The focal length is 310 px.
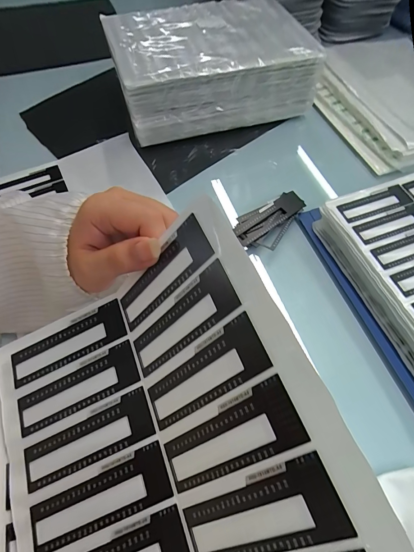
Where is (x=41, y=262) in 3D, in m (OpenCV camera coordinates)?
(-0.118, -0.010, 0.226)

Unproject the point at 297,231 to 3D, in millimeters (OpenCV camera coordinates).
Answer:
(112, -55, 385)

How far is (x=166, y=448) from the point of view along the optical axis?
0.18m

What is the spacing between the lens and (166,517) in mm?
166

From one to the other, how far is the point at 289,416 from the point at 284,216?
27.3 cm

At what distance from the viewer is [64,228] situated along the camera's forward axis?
219 mm

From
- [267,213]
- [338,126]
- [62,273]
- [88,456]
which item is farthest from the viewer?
[338,126]

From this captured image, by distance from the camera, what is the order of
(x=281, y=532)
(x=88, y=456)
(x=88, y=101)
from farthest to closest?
(x=88, y=101) > (x=88, y=456) > (x=281, y=532)

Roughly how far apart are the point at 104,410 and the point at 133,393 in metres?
0.02

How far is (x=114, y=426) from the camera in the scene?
0.19m

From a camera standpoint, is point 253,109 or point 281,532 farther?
point 253,109

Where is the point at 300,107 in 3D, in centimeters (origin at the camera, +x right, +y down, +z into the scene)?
(13.9, -25.2, 46.6)

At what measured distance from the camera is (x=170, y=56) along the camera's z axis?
0.40m

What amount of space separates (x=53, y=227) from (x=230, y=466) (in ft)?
0.61

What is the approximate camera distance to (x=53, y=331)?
8.93 inches

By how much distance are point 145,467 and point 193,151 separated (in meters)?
0.41

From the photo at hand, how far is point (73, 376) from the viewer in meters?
0.21

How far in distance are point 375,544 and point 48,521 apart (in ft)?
0.57

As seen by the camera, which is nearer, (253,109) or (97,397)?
(97,397)

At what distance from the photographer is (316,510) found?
0.12 m

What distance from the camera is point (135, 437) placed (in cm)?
18.6

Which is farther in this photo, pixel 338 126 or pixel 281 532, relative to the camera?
pixel 338 126

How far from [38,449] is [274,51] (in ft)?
1.68
